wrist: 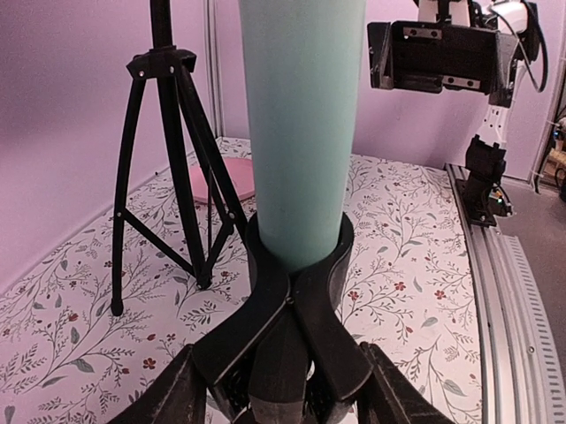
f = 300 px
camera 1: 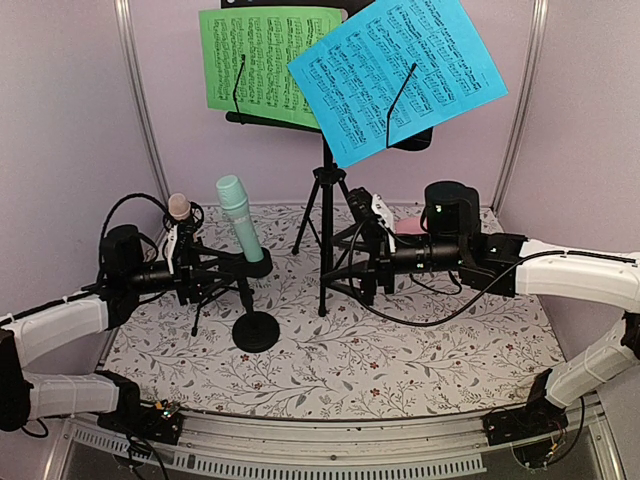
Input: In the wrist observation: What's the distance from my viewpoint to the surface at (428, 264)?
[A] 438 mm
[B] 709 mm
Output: [A] 438 mm
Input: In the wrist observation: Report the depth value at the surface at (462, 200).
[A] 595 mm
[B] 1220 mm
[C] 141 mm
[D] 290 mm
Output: [A] 595 mm
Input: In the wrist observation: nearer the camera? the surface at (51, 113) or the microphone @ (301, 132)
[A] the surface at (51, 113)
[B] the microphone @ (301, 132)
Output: [B] the microphone @ (301, 132)
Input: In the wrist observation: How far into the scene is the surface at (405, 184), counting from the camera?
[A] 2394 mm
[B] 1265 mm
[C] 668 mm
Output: [C] 668 mm
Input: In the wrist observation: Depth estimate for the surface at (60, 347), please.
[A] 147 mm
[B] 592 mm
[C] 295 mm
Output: [C] 295 mm
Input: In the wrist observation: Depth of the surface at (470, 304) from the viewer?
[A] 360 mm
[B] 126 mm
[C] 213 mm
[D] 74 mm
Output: [A] 360 mm
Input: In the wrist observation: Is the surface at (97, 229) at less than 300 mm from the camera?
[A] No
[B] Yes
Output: [A] No
